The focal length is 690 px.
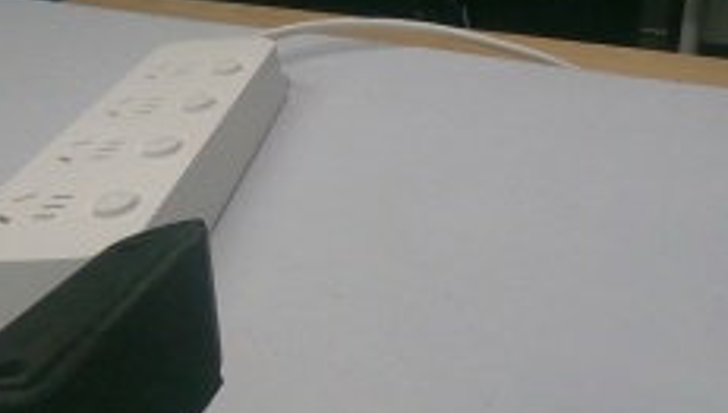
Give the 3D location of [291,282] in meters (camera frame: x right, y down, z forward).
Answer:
(-0.025, 0.027, 0.253)

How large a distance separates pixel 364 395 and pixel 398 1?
161.9 cm

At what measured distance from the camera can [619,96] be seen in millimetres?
361

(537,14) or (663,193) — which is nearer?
(663,193)

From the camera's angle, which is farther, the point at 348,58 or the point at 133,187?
the point at 348,58

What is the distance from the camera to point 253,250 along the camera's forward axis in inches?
10.71

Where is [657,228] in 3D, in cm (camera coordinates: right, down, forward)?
(11.4, 0.9, 25.7)

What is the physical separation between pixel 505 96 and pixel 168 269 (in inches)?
12.55

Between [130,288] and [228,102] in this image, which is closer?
[130,288]

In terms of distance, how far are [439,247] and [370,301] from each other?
0.04m

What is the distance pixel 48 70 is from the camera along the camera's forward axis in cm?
46.9

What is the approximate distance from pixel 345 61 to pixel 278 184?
0.15 metres

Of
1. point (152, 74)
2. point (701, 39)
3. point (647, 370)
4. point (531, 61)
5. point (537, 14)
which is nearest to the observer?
point (647, 370)

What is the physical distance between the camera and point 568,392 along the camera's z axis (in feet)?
0.64

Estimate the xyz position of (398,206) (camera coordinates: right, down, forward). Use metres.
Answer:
(0.015, 0.000, 0.290)

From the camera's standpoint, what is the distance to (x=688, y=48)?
1.58 m

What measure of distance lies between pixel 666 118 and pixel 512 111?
0.258ft

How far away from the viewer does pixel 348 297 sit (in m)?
0.24

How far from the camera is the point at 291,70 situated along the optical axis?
0.43 metres

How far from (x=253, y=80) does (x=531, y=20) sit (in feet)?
5.91

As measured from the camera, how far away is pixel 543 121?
13.54 inches

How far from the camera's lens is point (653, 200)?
273 millimetres

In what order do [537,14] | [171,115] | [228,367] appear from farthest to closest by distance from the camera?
[537,14], [171,115], [228,367]
